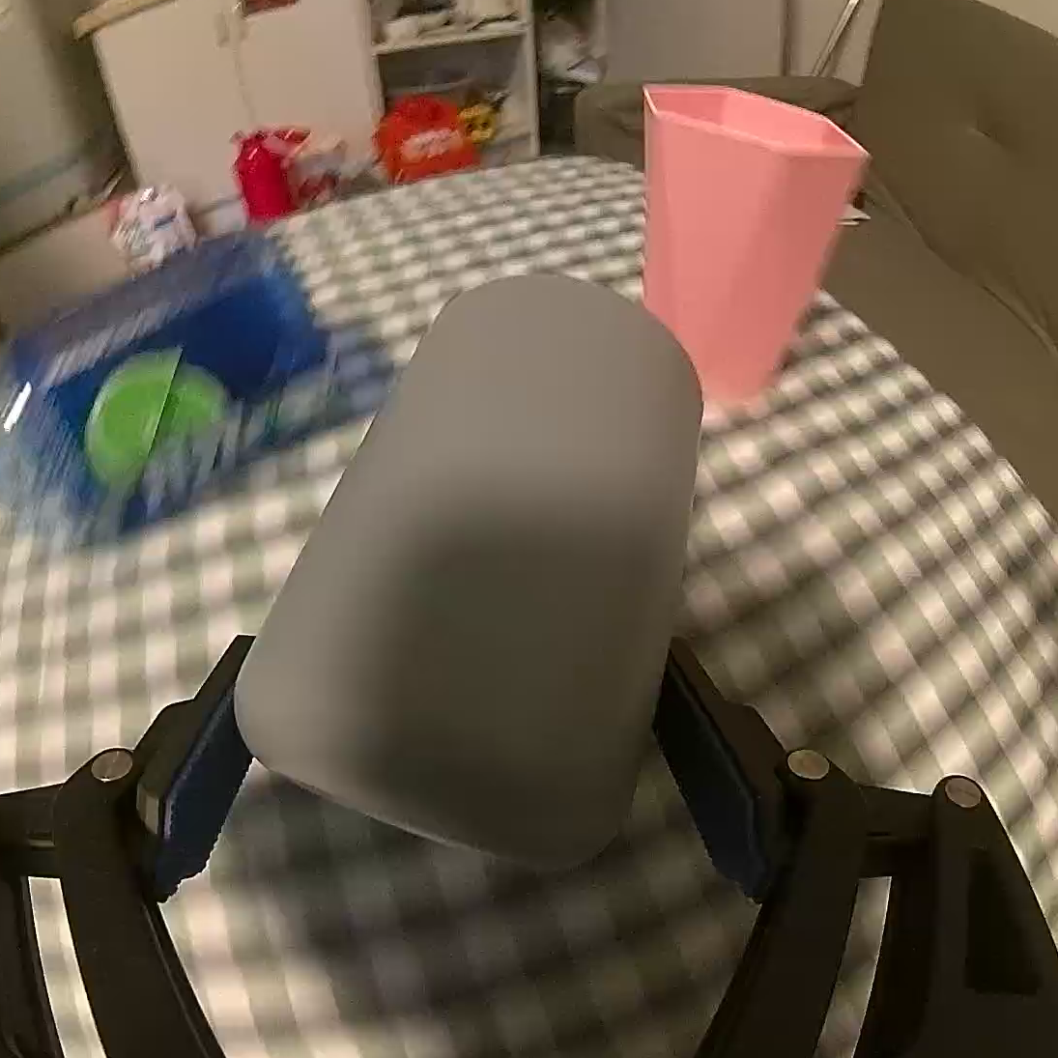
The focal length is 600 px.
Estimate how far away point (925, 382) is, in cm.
18.1
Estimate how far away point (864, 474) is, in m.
0.158
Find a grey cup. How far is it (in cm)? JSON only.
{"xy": [492, 544], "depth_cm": 8.4}
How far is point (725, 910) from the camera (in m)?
0.092
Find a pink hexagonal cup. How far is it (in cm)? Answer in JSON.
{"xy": [739, 234], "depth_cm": 13.2}
